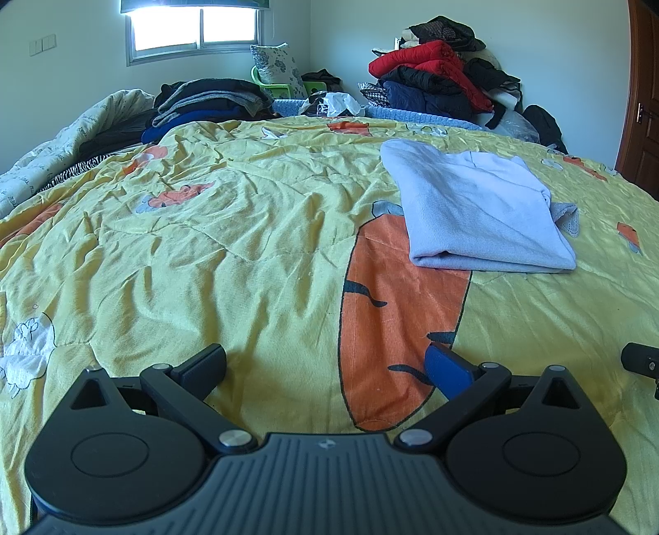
Query: Does pixel (x=120, y=142) lie farther from the camera than pixel (x=333, y=196)? Answer yes or no.
Result: yes
Query: how far pixel (x=273, y=271) from pixel (x=455, y=424)
Result: Measured point to point, pixel (x=273, y=271) and pixel (x=455, y=424) are 0.157 m apart.
Query: Who's farther from the camera here, pixel (x=190, y=56) or pixel (x=177, y=129)?
Result: In this photo, of pixel (x=190, y=56) and pixel (x=177, y=129), the more distant one is pixel (x=190, y=56).
Query: Nearer to camera: pixel (x=455, y=424), or pixel (x=273, y=271)?
Result: Comparing pixel (x=455, y=424) with pixel (x=273, y=271), the nearer to the camera is pixel (x=455, y=424).
Query: How far away does pixel (x=382, y=312) sit from the point where this was shot?
Result: Pixel (x=382, y=312) lies at roughly 0.171 m from the camera.
